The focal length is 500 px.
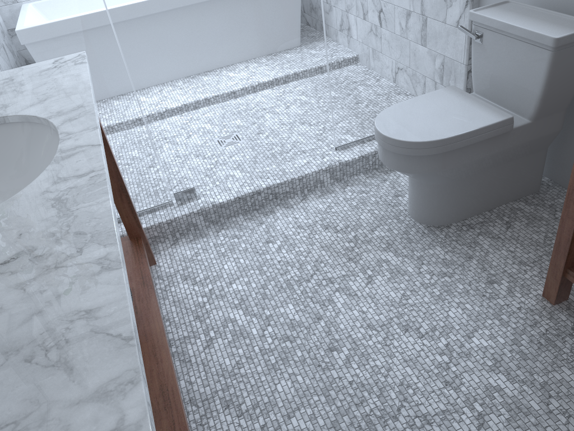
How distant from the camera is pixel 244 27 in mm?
4840

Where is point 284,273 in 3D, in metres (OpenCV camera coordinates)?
(-0.01, 0.23, 1.97)

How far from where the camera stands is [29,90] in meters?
1.47

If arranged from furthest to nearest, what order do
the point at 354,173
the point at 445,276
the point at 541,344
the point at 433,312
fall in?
1. the point at 354,173
2. the point at 445,276
3. the point at 433,312
4. the point at 541,344

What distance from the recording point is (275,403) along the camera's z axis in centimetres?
152

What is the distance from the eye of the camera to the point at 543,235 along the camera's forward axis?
1.93 meters

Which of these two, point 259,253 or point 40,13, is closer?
point 259,253

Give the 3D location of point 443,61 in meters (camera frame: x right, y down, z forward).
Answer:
(1.48, -1.46, 4.70)

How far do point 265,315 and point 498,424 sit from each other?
818mm

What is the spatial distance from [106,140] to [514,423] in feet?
5.15

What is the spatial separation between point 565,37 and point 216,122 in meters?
3.12

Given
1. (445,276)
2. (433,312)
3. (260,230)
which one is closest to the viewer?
(433,312)

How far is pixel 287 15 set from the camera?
498cm

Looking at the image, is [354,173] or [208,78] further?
[208,78]

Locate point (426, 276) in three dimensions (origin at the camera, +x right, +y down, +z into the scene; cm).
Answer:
(52, 23, 184)

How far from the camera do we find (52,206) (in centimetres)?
92

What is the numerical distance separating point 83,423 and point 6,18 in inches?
227

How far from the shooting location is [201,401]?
1.56 m

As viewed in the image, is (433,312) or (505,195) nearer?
(433,312)

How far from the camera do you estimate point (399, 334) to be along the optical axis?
1.65 meters

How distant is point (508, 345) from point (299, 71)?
3.70m

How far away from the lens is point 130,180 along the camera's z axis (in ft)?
13.5

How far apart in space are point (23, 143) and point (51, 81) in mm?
277
